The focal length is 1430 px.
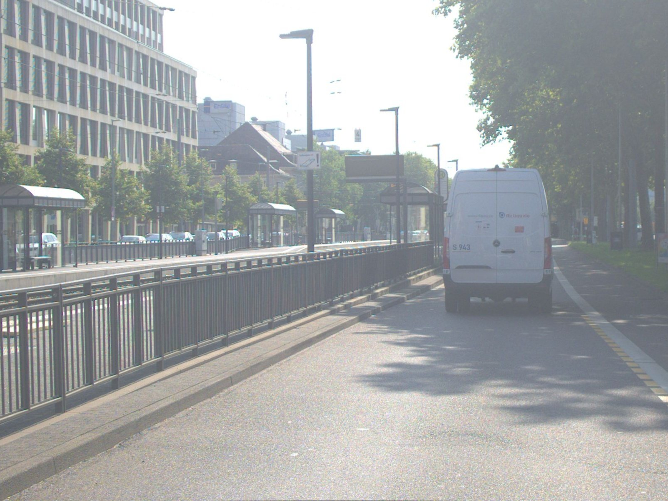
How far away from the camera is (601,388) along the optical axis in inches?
554

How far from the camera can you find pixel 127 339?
12.0 m

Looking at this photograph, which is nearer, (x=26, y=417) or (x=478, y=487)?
(x=478, y=487)

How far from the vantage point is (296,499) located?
8.08m

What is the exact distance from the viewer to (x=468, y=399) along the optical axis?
42.6ft

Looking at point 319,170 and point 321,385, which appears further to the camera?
point 319,170

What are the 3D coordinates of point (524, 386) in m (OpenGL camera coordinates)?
(1.88, -1.33, -14.15)

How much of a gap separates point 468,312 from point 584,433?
1499cm

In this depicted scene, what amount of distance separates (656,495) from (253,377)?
6247 mm

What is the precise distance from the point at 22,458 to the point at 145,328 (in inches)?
157

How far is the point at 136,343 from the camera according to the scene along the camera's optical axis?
12.3m

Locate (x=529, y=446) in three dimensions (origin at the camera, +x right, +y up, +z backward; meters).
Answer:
(1.39, -1.39, -10.21)

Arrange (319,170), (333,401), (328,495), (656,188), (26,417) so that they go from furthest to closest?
(656,188)
(319,170)
(333,401)
(26,417)
(328,495)

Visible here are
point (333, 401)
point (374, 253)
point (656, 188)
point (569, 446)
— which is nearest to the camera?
point (569, 446)

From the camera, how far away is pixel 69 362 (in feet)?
34.7

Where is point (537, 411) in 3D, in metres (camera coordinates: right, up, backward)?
(1.74, -1.36, -12.23)

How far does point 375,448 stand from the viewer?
9817 millimetres

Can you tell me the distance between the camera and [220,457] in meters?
9.52

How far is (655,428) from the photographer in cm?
1121

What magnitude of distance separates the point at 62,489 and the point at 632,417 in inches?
214

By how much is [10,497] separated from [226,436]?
277 cm

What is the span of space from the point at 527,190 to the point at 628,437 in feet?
47.7

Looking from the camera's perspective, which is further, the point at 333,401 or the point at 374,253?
the point at 374,253
